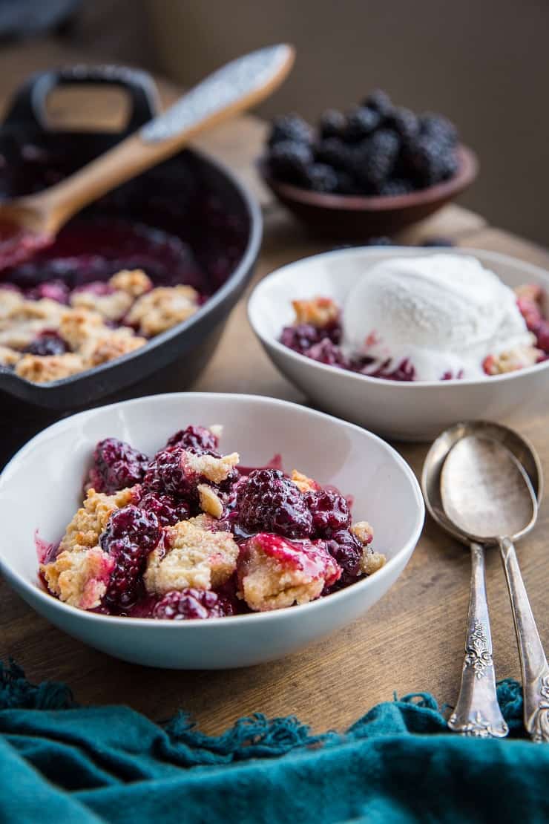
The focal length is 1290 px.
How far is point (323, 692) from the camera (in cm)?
43.3
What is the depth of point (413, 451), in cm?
53.2
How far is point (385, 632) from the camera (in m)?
0.454
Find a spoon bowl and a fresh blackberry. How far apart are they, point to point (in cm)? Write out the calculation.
Spoon bowl: pixel (443, 453), depth ≈ 50.7 cm
Fresh blackberry: pixel (128, 553), depth ≈ 42.2 cm
Offset across the image ≈ 11.8 cm
Depth offset = 50.7 - 42.2 = 8.5 cm
Straight-line distance = sqrt(offset across the image^2 + depth offset^2) = sqrt(11.8^2 + 8.5^2) = 14.5 cm
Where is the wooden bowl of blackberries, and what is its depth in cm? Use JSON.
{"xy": [366, 168], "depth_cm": 67.7}
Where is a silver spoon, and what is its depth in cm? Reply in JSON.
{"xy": [478, 634], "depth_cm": 43.7}
